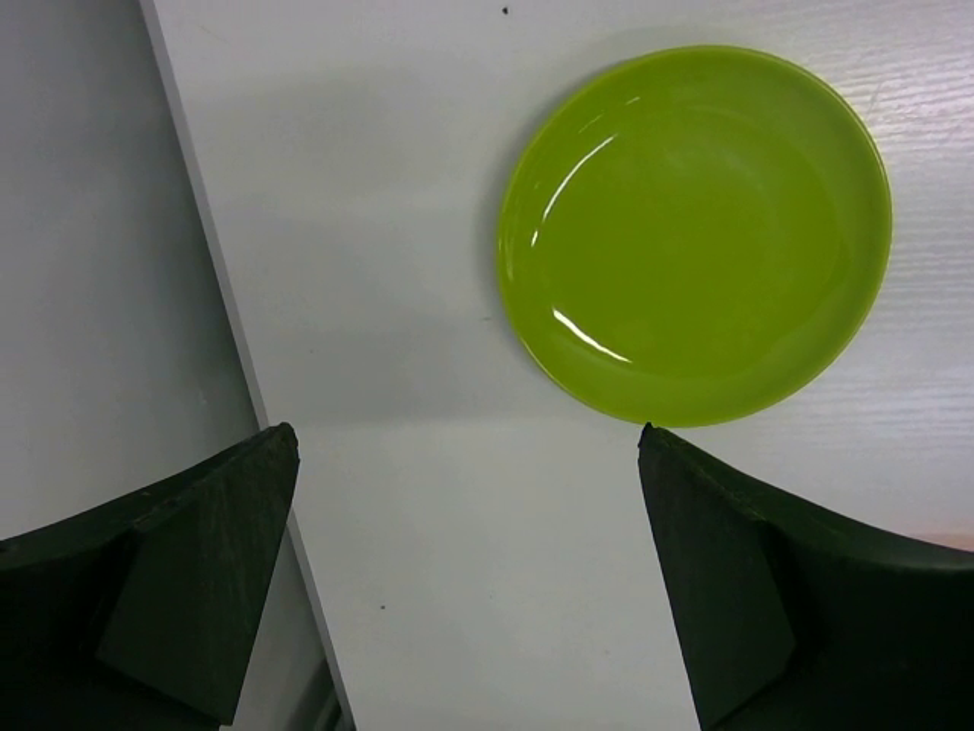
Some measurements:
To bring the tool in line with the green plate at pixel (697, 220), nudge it right.
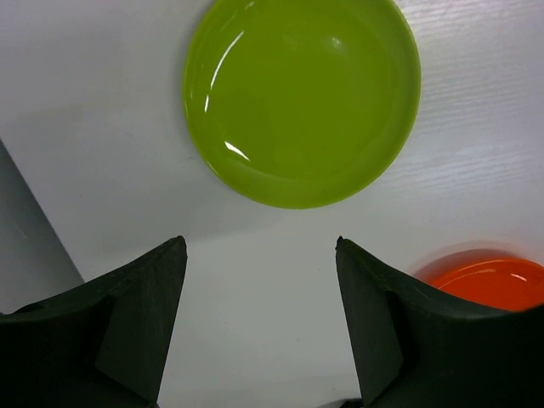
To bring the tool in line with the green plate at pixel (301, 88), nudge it right.
